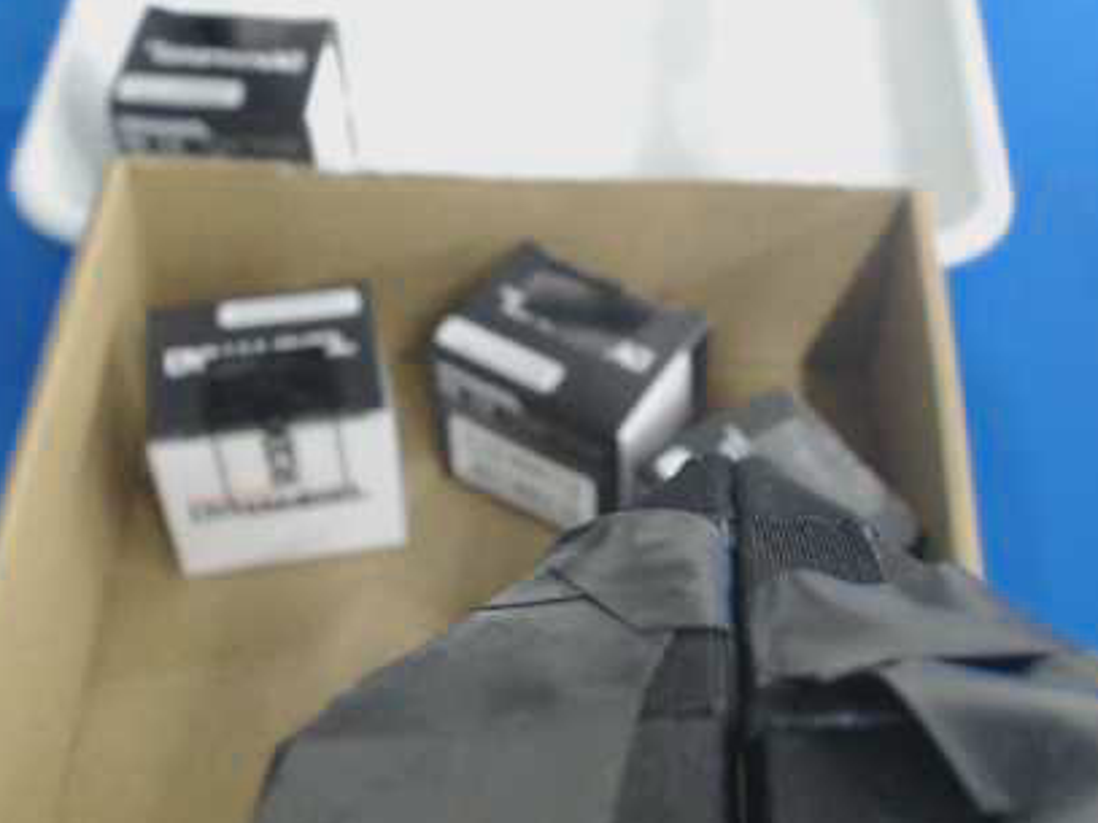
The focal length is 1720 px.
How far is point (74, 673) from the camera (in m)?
0.339
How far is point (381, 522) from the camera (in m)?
0.373
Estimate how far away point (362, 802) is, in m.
0.072
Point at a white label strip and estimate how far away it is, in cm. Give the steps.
Pixel: (459, 335)
Edges: (441, 327), (561, 383)
Size in the image = √((561 - 441)² + (383 - 327)²) = 132 px
Real size ≈ 3.0 cm
Distance = focal length × real size / size in the image = 1720 × 3.0 / 132 = 39.1 cm
